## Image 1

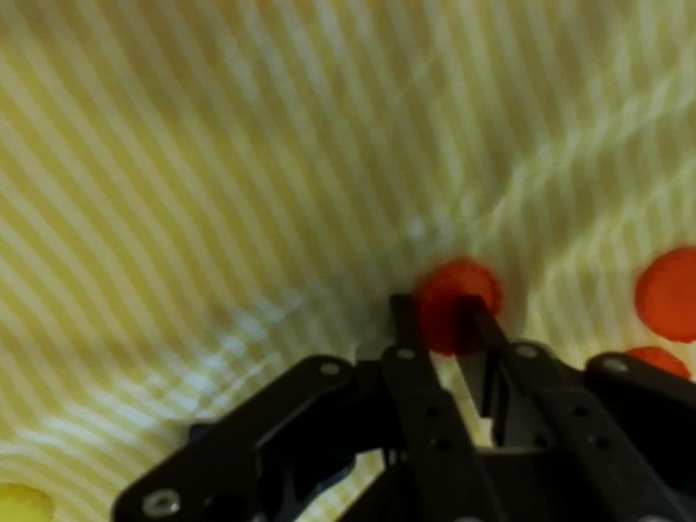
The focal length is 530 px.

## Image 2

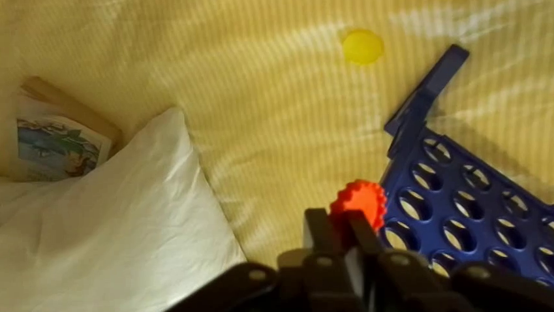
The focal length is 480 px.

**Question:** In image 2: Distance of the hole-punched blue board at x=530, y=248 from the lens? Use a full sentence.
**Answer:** Seen from the camera, the hole-punched blue board at x=530, y=248 lies at a depth of 33.3 centimetres.

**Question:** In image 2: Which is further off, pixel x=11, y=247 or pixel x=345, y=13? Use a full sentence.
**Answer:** Of pixel x=11, y=247 and pixel x=345, y=13, the more distant from the viewpoint is pixel x=11, y=247.

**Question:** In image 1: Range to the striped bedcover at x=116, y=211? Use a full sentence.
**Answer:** The camera depth at the striped bedcover at x=116, y=211 is 13.7 centimetres.

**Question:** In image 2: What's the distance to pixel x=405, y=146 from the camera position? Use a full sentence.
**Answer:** In camera coordinates, pixel x=405, y=146 has a depth of 34.8 centimetres.

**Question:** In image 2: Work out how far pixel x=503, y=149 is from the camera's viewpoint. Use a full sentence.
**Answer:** From where the picture was taken, pixel x=503, y=149 is about 39.9 centimetres away.

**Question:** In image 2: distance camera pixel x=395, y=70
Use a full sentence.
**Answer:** Relative to the camera, pixel x=395, y=70 sits at a depth of 40.4 centimetres.

